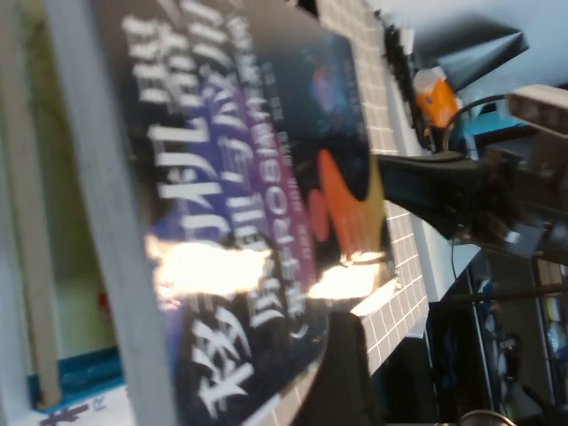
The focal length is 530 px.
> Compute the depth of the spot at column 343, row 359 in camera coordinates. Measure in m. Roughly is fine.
About 0.09 m
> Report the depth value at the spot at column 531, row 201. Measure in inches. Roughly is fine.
About 14 in
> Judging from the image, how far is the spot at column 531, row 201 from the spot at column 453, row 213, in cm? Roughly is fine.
About 5 cm
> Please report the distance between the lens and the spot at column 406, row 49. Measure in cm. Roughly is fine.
About 117 cm
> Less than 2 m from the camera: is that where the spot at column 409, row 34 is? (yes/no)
Yes
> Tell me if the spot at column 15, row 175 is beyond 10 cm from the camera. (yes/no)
Yes
